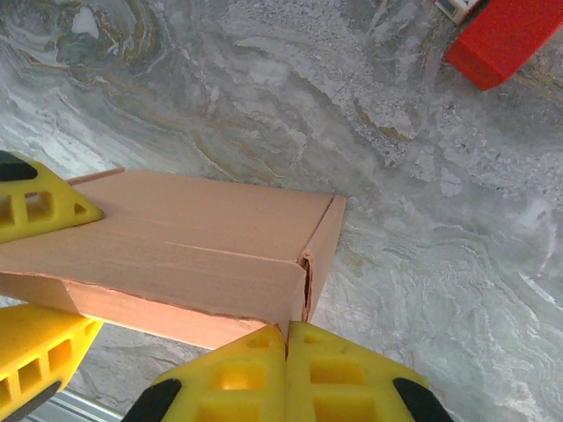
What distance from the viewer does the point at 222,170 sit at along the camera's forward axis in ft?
0.739

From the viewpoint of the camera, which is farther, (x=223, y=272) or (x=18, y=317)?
(x=18, y=317)

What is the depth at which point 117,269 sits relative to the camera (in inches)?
4.16

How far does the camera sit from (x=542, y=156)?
0.181 metres

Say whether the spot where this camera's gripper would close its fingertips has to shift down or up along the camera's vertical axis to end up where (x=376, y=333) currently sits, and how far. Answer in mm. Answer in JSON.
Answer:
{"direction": "down", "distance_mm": 43}

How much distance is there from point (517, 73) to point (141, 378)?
0.328 meters

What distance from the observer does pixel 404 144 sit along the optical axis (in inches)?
7.73

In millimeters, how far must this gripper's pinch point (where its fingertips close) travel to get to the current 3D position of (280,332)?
11

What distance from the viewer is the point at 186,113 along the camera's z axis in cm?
22.4

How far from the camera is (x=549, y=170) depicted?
0.181 m

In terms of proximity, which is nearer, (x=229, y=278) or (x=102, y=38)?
(x=229, y=278)

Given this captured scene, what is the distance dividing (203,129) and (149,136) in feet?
0.135

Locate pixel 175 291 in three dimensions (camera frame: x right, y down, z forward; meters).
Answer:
(-0.030, 0.022, 0.096)

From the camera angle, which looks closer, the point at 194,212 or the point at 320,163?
the point at 194,212

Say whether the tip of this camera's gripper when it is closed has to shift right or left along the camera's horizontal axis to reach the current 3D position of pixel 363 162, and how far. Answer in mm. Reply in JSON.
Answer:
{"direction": "right", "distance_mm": 47}

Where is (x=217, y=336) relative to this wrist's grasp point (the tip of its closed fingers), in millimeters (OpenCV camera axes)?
(-19, -1, 0)

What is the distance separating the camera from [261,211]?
0.166 meters

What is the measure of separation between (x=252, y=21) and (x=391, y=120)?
101mm

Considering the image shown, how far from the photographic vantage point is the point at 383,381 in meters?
0.062

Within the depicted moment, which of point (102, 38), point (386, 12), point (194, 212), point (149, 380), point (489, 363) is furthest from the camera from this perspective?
point (149, 380)

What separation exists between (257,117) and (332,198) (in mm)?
69

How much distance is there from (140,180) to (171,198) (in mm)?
45

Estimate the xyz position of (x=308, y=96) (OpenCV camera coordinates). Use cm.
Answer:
(1.5, -6.9, 20.4)

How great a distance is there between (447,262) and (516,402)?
97mm

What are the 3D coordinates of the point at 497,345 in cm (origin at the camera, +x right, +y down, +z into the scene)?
(12.9, 8.1, 20.4)

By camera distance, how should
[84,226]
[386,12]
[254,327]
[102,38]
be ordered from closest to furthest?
[254,327]
[84,226]
[386,12]
[102,38]

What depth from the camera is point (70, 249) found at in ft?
0.381
